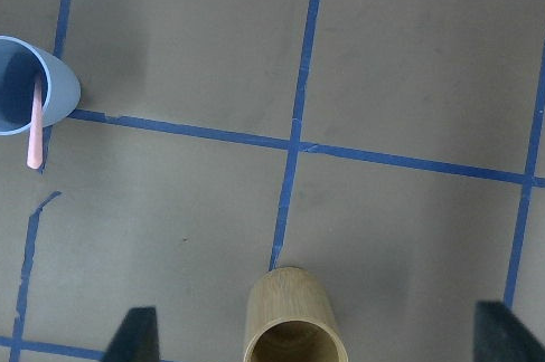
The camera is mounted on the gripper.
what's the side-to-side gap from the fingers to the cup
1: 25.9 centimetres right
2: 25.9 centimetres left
2

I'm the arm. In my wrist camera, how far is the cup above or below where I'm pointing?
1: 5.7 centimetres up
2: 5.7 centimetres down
1

